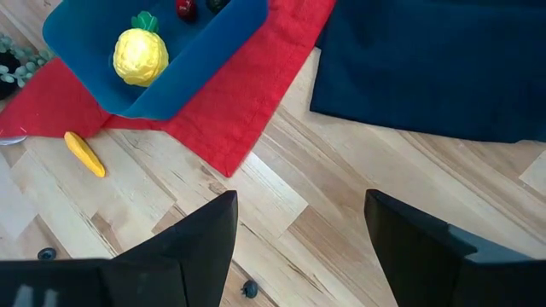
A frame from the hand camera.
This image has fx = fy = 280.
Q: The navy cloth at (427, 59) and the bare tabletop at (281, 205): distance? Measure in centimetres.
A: about 19 cm
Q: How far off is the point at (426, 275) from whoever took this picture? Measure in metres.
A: about 0.07 m
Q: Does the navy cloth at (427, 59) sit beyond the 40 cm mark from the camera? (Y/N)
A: N
